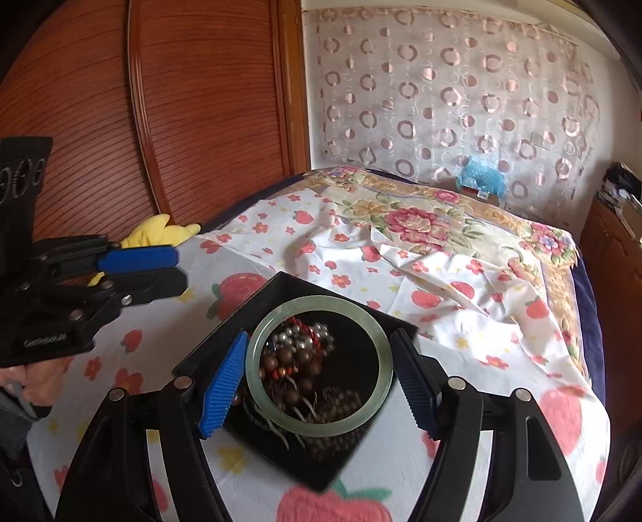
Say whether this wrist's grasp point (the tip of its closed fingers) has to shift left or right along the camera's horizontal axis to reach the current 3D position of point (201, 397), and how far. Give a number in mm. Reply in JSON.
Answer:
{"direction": "left", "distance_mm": 40}

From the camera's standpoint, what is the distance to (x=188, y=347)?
8.65 inches

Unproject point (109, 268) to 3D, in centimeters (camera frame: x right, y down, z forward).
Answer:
(-13.8, -0.2, 11.9)

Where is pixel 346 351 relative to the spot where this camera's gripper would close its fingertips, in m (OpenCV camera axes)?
(0.021, 0.031, 0.069)

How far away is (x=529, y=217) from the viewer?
4.221 feet

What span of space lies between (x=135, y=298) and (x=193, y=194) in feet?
2.887

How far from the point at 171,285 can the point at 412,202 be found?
1.092 m

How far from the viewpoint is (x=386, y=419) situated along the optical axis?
0.161m

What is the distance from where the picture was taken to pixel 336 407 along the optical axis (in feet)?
0.519

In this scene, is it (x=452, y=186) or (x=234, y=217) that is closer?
(x=234, y=217)

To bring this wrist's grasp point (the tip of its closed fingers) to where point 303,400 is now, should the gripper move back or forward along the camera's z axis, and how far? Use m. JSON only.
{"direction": "forward", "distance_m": 0.032}

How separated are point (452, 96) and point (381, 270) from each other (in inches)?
59.38

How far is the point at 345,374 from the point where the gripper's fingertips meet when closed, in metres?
0.077

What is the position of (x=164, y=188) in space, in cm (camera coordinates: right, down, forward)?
(-54.7, -28.8, 71.3)

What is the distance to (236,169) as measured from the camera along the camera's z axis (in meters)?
0.965

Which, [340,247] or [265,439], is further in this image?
[340,247]

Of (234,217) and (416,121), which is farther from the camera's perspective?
(416,121)

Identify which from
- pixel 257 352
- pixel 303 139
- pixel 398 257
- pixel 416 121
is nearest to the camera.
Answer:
pixel 257 352

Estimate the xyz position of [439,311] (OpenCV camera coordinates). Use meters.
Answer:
(0.273, 0.093, 0.515)

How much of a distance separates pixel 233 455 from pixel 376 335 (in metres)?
0.145

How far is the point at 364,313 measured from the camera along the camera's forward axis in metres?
0.120

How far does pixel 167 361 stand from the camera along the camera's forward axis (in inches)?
8.08

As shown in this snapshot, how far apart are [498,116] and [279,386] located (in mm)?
1936

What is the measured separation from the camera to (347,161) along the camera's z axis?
200.3 centimetres

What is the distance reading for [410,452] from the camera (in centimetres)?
13.6

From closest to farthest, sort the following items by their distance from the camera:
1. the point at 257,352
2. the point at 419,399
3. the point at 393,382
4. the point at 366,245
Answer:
the point at 419,399 → the point at 257,352 → the point at 393,382 → the point at 366,245

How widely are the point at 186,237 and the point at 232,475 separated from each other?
0.617 meters
